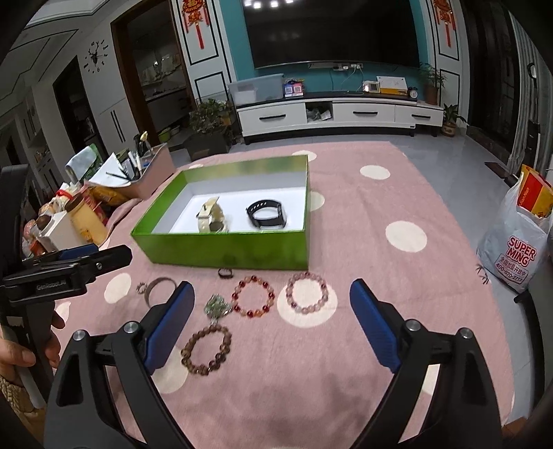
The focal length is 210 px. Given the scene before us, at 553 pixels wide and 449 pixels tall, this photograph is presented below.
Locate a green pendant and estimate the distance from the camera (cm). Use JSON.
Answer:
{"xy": [216, 307], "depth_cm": 24.8}

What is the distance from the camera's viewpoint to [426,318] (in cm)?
18.5

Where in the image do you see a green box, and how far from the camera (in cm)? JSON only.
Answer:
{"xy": [225, 252], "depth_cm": 27.4}

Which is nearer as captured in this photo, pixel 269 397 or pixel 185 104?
pixel 269 397

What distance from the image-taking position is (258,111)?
1.672 m

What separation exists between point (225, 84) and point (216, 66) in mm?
220

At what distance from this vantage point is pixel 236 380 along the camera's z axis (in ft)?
0.591

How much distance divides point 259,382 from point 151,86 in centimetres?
441.2

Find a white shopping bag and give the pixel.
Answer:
(518,242)

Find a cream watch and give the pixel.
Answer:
[211, 218]

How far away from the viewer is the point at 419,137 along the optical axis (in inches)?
64.04

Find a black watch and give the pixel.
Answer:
[266,214]

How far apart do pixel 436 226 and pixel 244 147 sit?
184.9cm

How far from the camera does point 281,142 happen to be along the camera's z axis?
182.5 centimetres

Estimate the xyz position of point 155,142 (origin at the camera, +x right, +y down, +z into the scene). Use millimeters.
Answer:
(-1621, -1131, 2431)

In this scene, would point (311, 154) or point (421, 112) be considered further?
point (421, 112)

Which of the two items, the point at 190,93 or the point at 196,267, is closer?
the point at 196,267

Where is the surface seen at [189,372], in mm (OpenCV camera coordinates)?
(-97, 170, 188)

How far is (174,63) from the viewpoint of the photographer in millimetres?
2770

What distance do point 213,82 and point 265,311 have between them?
7.333ft

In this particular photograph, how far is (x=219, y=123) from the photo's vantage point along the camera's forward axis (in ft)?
6.149

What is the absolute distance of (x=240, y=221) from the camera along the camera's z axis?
37.6 cm
